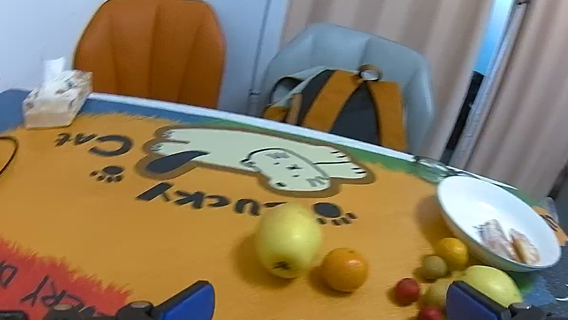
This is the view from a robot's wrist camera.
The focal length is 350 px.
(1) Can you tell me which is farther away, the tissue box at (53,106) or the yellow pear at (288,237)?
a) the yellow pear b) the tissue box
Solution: b
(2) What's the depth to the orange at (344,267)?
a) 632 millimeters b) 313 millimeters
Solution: b
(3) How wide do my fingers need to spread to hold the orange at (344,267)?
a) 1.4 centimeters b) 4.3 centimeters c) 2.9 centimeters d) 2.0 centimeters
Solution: b
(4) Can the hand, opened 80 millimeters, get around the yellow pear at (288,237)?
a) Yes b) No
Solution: a
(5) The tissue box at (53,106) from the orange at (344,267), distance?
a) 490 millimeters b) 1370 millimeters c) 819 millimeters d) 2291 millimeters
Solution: a
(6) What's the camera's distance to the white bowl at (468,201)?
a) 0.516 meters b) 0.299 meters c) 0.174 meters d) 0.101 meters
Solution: a
